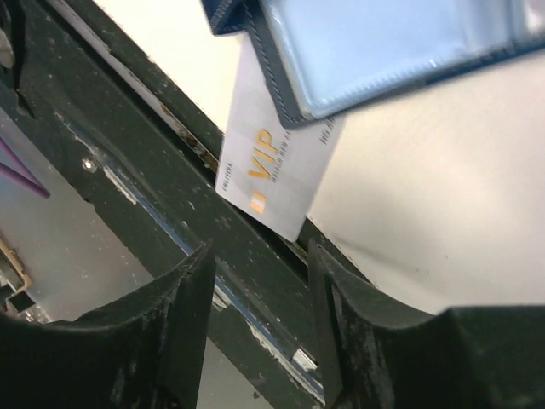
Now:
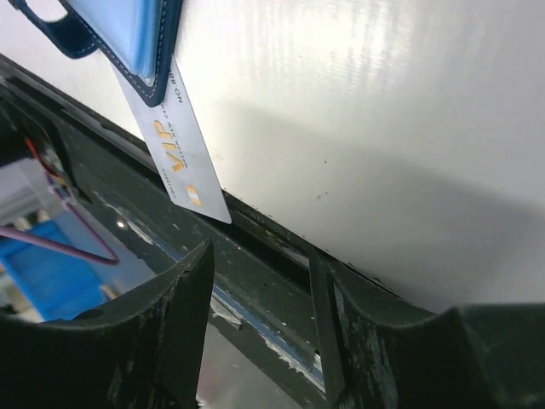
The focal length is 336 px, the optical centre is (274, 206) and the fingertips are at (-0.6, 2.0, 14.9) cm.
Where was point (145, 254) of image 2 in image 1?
[105, 203]
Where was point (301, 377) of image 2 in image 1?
[275, 362]
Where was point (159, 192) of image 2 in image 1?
[193, 170]
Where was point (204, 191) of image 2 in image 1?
[280, 208]
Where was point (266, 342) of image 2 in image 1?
[251, 330]
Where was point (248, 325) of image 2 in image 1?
[235, 312]
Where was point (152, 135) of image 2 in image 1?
[243, 135]
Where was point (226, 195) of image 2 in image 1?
[308, 223]
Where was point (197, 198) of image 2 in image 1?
[261, 207]
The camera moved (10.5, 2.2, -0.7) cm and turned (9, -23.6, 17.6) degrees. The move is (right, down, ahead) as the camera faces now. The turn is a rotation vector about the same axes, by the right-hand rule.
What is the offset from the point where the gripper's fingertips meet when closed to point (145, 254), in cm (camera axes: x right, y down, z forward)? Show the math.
Match in image 1: (105, 203)
Lens distortion: small
With the camera's turn undone = (105, 203) rotated by (-9, 23.6, -17.6) degrees = (266, 281)
Shift in x = 266 - 145 = 121 px
Pixels from centre = 266 - 274 = -8 px
Depth = (focal length × move right - pixels from centre × move ahead) / shift = (336 × 10.5 - (-8) × (-0.7)) / 121 = (3528 - 5.6) / 121 = 3522.4 / 121 = 29.1 cm
Right of the camera = (x - centre x) × depth / focal length = (145 - 274) × 29.1 / 336 = -11.2 cm
Down from the camera = (y - centre y) × depth / focal length = (254 - 206) × 29.1 / 336 = 4.2 cm
From the fingertips = (right, down, depth) - fingertips = (-11.2, 4.2, 29.1) - (-0.6, 2.0, 14.9) = (-10.6, 2.2, 14.2) cm
Between the fingers? no
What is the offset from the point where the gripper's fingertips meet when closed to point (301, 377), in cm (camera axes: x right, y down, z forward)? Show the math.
Match in image 1: (275, 362)
Lens distortion: small
With the camera's turn undone = (275, 362) rotated by (-9, 23.6, -17.6) degrees = (499, 425)
Shift in x = 499 - 301 = 198 px
Pixels from centre = 499 - 274 = 225 px
Depth = (focal length × move right - pixels from centre × move ahead) / shift = (336 × 10.5 - 225 × (-0.7)) / 198 = (3528 - (-157.5)) / 198 = 3685.5 / 198 = 18.6 cm
Right of the camera = (x - centre x) × depth / focal length = (301 - 274) × 18.6 / 336 = 1.5 cm
Down from the camera = (y - centre y) × depth / focal length = (377 - 206) × 18.6 / 336 = 9.5 cm
From the fingertips = (right, down, depth) - fingertips = (1.5, 9.5, 18.6) - (-0.6, 2.0, 14.9) = (2.1, 7.5, 3.7) cm
Between the fingers? no
